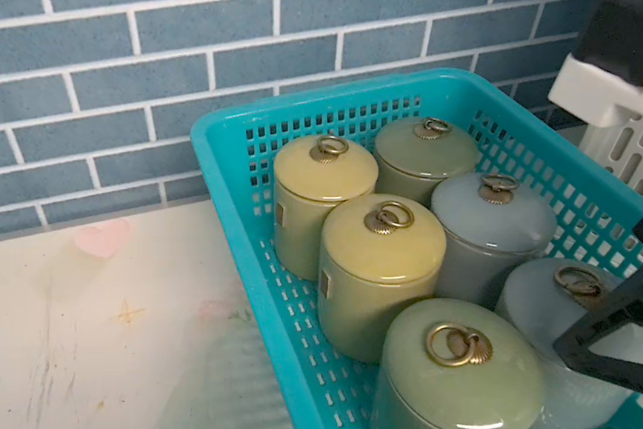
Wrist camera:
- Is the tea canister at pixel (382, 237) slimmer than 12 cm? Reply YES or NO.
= YES
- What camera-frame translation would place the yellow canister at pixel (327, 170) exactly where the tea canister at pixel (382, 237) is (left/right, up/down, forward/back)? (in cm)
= right: 3, down: 4 and back: 5
